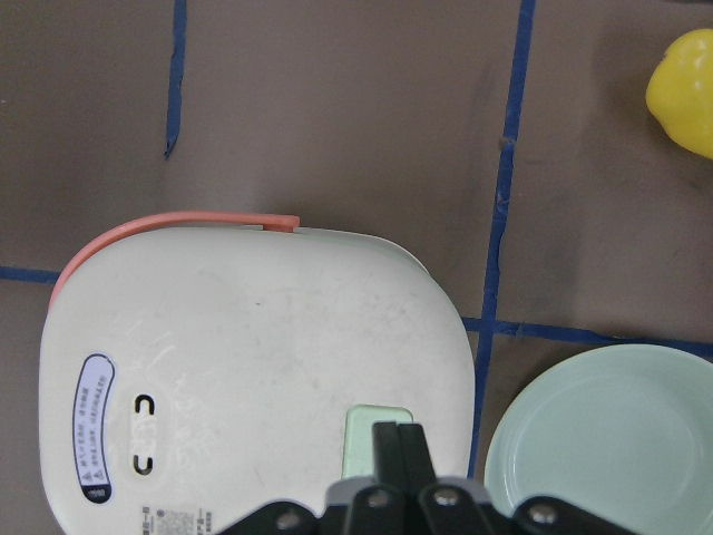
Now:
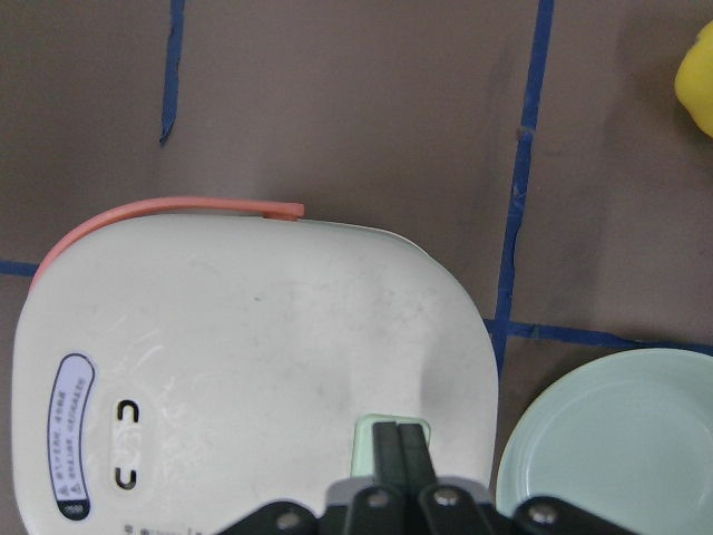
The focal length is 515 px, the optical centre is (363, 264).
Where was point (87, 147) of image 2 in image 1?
[96, 161]
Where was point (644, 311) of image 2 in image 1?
[621, 309]
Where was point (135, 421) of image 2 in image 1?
[151, 414]
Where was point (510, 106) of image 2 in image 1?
[493, 118]
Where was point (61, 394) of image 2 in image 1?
[85, 390]
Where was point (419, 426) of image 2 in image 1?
on the gripper
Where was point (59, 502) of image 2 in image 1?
[83, 487]
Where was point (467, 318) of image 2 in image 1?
[445, 318]
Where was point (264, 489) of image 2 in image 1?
[266, 473]
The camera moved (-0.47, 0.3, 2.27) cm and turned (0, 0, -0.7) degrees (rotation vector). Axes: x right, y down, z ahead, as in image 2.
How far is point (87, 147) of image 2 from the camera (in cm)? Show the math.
In image 1: (96, 161)
Lens distortion: small
With the camera's turn undone = (96, 161) rotated by (0, 0, 0.7) degrees = (97, 158)
Shift in y = 158 - 147 = 11 px
Pixels from centre = 158 - 264 = -106 px
Depth = (focal length * move down - pixels from centre * move ahead) / shift = (515 * 0.3 - (-106) * 2.27) / 11 = (154.5 - (-240.62)) / 11 = 395.12 / 11 = 35.9 cm
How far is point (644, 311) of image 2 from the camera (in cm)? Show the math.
In image 1: (621, 309)
Lens distortion: small
With the camera's turn undone = (621, 309) rotated by (0, 0, 0.7) degrees = (620, 312)
Shift in x = 620 - 644 = -24 px
Pixels from centre = 620 - 363 = 257 px
Depth = (focal length * move right - pixels from centre * move ahead) / shift = (515 * (-0.47) - 257 * 2.27) / (-24) = (-242.05 - 583.39) / (-24) = -825.44 / (-24) = 34.4 cm
